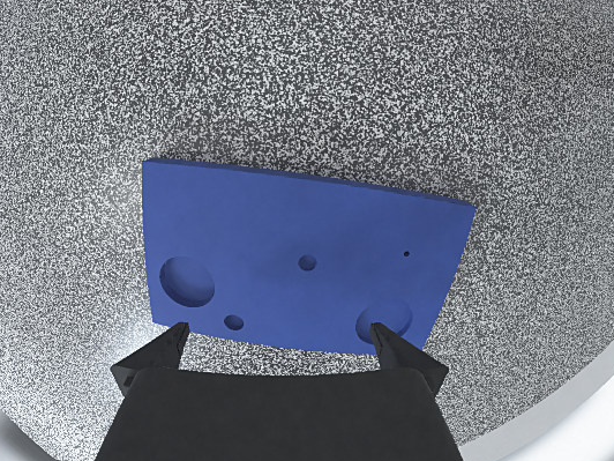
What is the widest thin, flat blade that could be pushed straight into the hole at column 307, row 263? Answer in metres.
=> 0.012
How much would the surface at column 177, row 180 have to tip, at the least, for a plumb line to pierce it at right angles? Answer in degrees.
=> 0
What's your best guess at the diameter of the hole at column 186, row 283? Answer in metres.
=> 0.041
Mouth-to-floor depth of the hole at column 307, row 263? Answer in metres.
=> 0.003
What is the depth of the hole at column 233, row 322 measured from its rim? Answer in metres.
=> 0.005
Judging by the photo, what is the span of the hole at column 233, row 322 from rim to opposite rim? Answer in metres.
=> 0.015
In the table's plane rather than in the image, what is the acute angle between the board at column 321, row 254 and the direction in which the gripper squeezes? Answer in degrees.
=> 7
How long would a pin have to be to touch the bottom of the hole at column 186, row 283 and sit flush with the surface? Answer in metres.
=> 0.009
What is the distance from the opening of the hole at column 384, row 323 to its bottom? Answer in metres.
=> 0.006
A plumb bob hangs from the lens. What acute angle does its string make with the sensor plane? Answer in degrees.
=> 69
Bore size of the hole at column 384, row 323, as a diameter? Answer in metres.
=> 0.044
